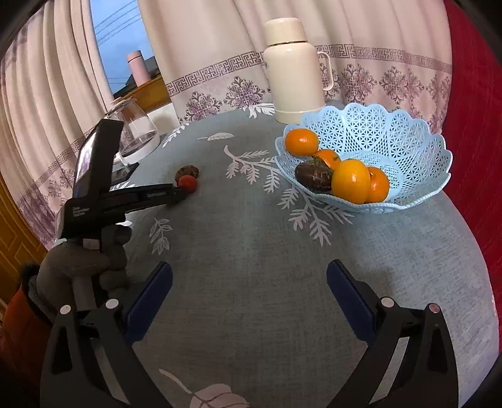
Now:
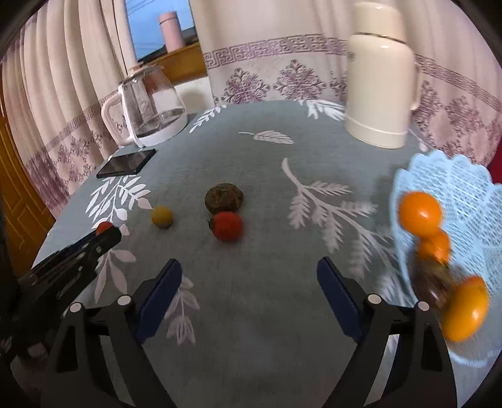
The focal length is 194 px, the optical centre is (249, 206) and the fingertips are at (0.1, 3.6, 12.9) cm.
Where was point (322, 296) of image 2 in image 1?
[245, 205]
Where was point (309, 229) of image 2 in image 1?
[238, 176]
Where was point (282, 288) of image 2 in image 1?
[221, 206]
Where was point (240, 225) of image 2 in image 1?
[196, 184]
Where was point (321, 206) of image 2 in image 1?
[247, 164]
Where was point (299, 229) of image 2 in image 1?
[231, 178]
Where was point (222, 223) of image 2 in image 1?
[184, 181]
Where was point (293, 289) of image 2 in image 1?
[228, 205]
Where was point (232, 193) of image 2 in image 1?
[191, 168]
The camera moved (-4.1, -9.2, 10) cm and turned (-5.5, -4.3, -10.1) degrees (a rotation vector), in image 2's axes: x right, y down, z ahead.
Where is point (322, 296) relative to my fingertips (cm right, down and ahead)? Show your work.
Match in image 1: (245, 205)
Lens distortion: too large to triangulate
Depth by eye ≈ 12.9 cm
Right of the camera ≈ 5.6 cm
Down from the camera ≈ 6.9 cm
From the fingertips = (right, down, depth) − fingertips = (5.6, 6.9, 12.9) − (0.1, 3.6, 12.9) = (5.5, 3.3, 0.0) cm
Is that point where the fingertips would close? no
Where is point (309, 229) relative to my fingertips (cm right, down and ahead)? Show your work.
Match in image 1: (238, 176)
Lens distortion: small
Corrected for the turn = (238, 176) rotated by (5.5, 4.3, 10.1) degrees = (260, 156)
Parallax in y = 156 − 229 = -73 px
Pixels from centre = 156 − 206 = -50 px
Depth = (focal length × move down − pixels from centre × move ahead) / parallax = (194 × (-9.2) − (-50) × 10) / (-73) = (-1784.8 − (-500)) / (-73) = -1284.8 / (-73) = 17.6 cm
Right of the camera ≈ 5.7 cm
Down from the camera ≈ 2.2 cm
From the fingertips = (right, down, depth) − fingertips = (5.7, 2.2, 17.6) − (0.1, 3.6, 12.9) = (5.6, -1.4, 4.7) cm
Is that point where the fingertips would close? no
